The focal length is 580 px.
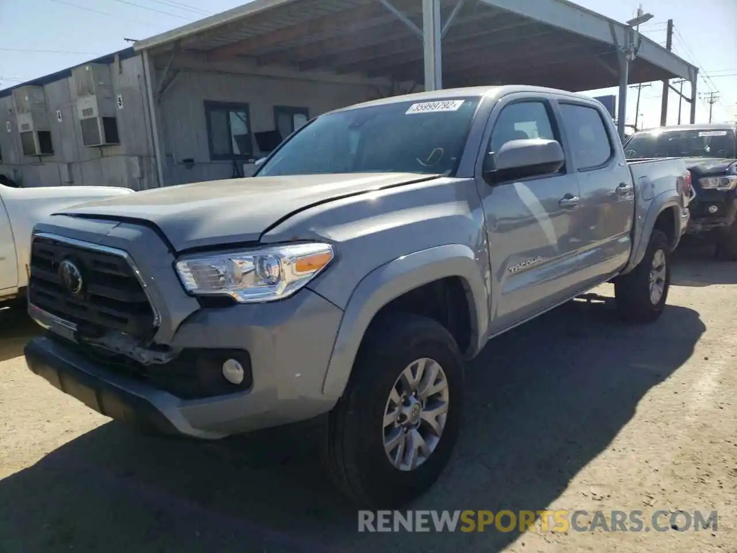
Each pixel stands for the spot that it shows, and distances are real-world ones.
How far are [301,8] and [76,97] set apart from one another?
6.78m

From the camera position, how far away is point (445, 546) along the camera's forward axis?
237 centimetres

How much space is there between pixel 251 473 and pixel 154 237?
55.0 inches

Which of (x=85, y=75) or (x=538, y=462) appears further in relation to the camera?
(x=85, y=75)

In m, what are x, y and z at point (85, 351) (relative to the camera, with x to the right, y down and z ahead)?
(-1.24, 0.33, 2.54)

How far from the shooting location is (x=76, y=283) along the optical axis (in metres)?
2.45

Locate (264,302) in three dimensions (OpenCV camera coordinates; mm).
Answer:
(-377, 93, 2111)

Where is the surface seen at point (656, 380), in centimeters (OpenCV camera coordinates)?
(195, 71, 396)

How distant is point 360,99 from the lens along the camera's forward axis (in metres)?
18.5

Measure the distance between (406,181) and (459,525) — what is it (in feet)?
5.16

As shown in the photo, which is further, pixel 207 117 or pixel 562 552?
pixel 207 117

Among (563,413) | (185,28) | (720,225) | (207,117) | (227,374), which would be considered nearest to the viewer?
(227,374)

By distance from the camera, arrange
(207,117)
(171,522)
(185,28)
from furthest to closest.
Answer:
(207,117) > (185,28) > (171,522)

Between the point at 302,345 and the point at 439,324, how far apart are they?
0.81 m

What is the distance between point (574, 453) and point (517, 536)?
787 millimetres

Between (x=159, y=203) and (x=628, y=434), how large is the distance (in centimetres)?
273

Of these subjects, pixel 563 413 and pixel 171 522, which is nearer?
pixel 171 522

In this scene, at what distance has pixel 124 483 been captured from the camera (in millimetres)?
2889

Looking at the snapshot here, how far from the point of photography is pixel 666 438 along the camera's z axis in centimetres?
317

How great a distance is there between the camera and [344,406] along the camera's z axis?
2.34 metres

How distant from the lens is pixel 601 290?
6703mm

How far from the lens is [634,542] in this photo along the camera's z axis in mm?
2352

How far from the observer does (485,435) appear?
10.7 ft
